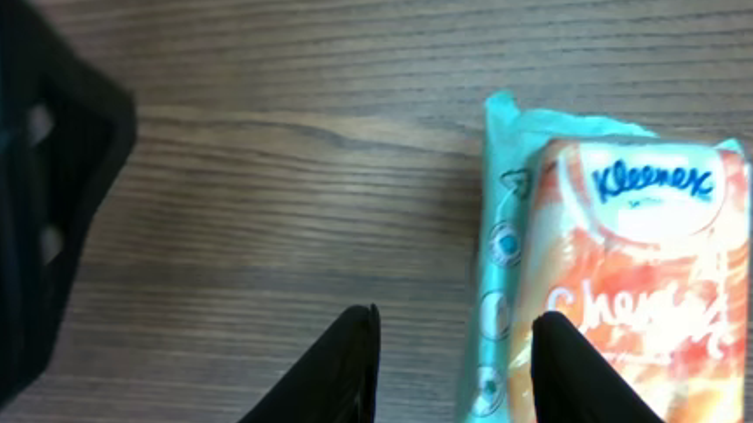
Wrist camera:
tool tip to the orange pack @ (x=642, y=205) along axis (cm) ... 5
